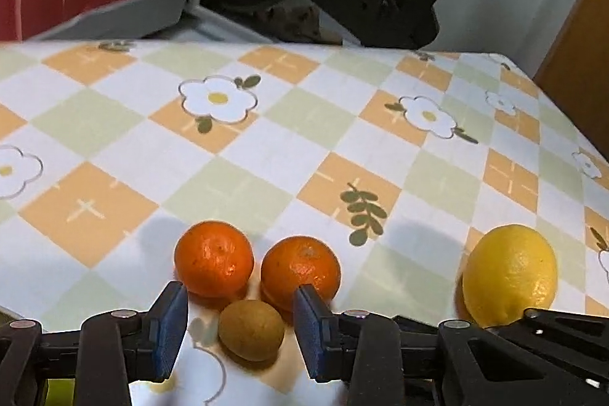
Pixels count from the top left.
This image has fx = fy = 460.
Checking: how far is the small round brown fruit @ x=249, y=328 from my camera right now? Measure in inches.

roughly 7.4 inches

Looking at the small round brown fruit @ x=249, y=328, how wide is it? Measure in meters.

roughly 0.028 meters

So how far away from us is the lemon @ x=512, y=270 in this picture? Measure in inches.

roughly 8.0 inches

